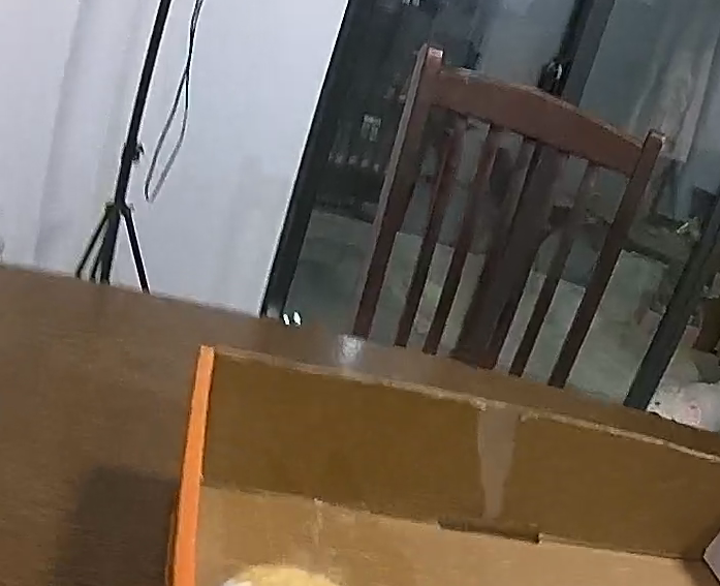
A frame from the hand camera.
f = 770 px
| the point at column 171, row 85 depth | 1699 mm |
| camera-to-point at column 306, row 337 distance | 550 mm |
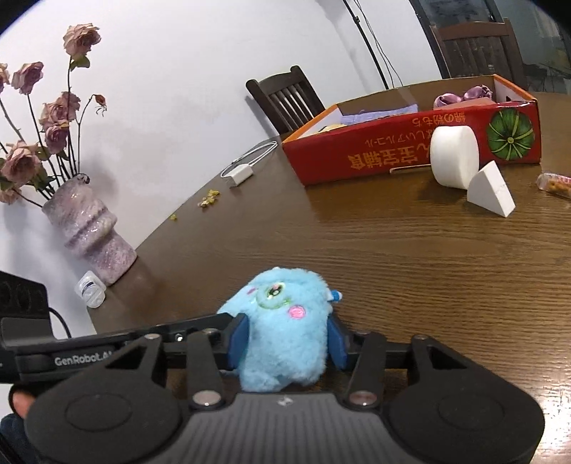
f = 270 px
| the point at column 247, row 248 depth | 311 mm |
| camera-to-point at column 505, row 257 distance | 135 mm |
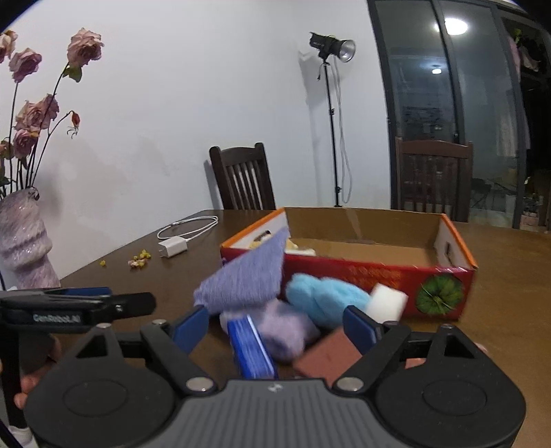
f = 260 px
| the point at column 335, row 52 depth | 1297 mm |
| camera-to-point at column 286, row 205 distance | 1609 mm |
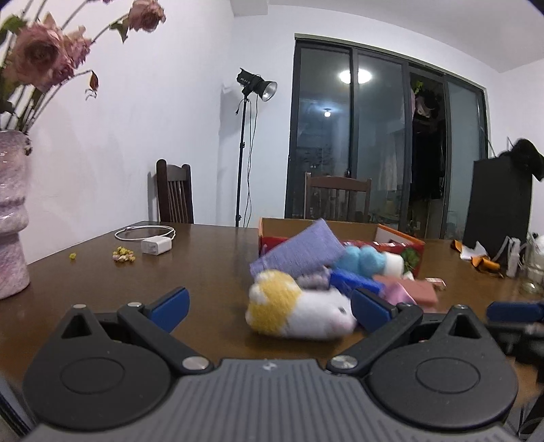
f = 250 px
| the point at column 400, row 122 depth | 2117 mm |
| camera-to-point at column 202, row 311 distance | 300 mm |
